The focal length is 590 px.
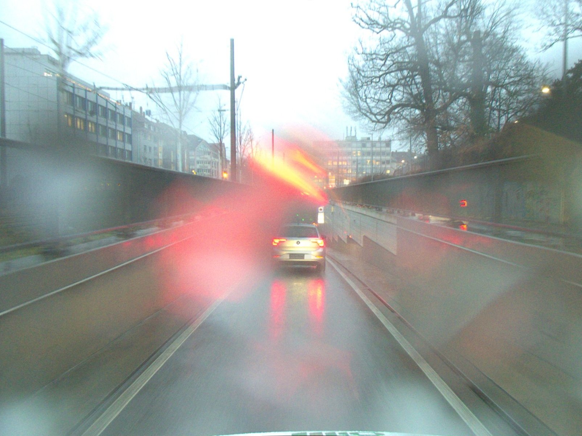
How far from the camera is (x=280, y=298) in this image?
56.2 feet

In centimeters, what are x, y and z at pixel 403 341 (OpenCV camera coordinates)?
(141, 149, 737)

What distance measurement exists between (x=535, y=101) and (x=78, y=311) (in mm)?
23260

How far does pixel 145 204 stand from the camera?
9371 mm

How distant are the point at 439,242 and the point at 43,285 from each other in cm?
787

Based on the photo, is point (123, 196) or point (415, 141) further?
point (415, 141)

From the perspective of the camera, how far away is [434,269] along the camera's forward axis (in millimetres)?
11447

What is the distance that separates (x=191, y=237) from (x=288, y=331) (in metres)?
6.06

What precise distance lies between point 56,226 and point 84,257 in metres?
0.39

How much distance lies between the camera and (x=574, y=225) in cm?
609

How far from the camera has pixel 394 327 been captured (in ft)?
27.5

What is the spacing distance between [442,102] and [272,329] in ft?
116

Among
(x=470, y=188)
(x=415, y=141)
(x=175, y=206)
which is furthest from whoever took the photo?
(x=415, y=141)

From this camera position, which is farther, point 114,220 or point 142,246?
point 142,246

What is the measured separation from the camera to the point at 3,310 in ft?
14.3

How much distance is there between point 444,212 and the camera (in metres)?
11.6

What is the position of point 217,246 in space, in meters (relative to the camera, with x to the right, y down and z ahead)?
(-1.98, 0.73, 15.94)

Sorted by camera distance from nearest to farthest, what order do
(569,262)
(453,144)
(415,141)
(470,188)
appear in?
(569,262)
(470,188)
(453,144)
(415,141)

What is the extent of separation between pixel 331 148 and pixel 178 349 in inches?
2091

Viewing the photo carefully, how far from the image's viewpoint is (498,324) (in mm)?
7777

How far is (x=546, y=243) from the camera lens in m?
6.73

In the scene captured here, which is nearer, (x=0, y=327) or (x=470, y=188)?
(x=0, y=327)

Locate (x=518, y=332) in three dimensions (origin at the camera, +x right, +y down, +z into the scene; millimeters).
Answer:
(2800, 1348, 7174)
